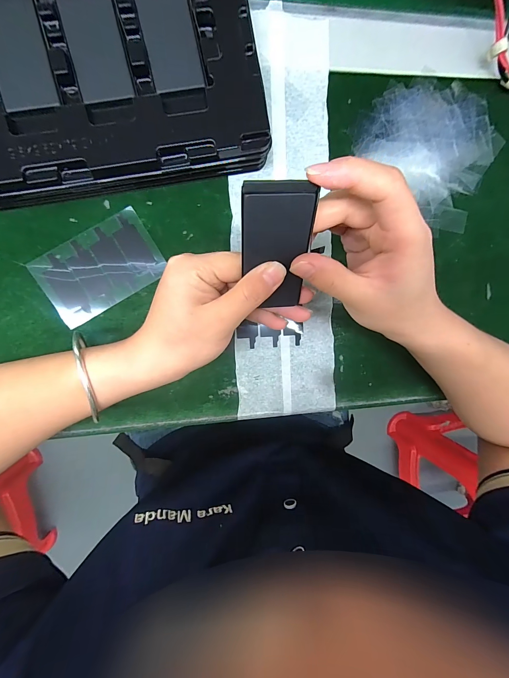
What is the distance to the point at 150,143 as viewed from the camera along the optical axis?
0.662 feet

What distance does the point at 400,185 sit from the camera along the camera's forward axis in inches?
5.34

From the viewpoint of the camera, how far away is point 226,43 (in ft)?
0.67

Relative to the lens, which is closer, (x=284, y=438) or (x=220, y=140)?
(x=220, y=140)

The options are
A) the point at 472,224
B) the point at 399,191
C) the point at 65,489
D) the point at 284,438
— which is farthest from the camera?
the point at 65,489

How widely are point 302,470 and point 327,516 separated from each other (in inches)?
2.32

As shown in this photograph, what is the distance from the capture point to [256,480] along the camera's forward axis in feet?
0.90

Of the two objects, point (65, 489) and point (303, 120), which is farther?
point (65, 489)

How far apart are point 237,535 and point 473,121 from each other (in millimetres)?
409

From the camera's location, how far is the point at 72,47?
197 millimetres

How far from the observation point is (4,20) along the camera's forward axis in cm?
19.0

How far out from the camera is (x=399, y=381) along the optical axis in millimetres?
283

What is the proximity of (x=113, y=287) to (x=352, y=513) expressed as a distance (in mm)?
273

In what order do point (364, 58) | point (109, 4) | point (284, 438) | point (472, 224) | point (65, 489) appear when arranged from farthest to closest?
point (65, 489), point (284, 438), point (472, 224), point (364, 58), point (109, 4)

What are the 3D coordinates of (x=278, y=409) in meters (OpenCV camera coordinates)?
(0.022, 0.067, 0.267)

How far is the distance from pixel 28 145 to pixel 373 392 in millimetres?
337

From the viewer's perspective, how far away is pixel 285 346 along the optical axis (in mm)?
264

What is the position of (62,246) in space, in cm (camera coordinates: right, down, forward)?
(-15.5, -7.4, 23.1)

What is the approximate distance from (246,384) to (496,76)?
0.36 metres

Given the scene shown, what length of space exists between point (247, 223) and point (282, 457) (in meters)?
0.25

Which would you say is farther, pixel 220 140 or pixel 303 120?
pixel 303 120

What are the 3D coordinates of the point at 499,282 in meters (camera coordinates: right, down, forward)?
(0.245, -0.056, 0.288)

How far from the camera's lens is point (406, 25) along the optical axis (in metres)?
0.25
